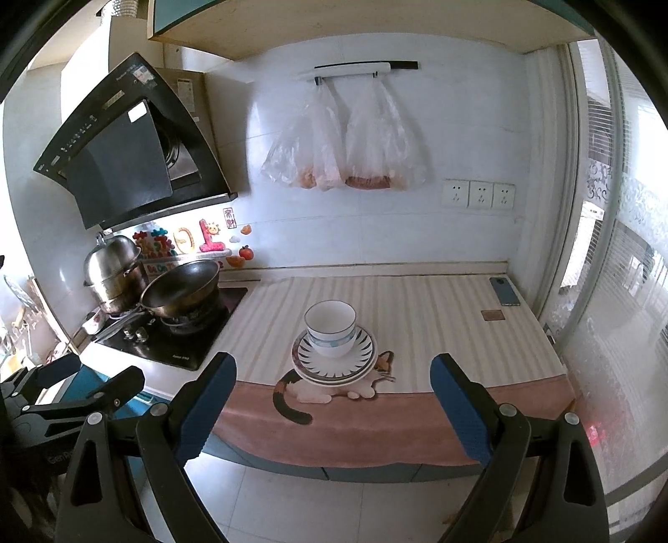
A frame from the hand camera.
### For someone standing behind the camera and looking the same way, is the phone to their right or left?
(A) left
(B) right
B

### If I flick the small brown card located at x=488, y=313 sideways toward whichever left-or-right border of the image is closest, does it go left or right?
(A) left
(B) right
B

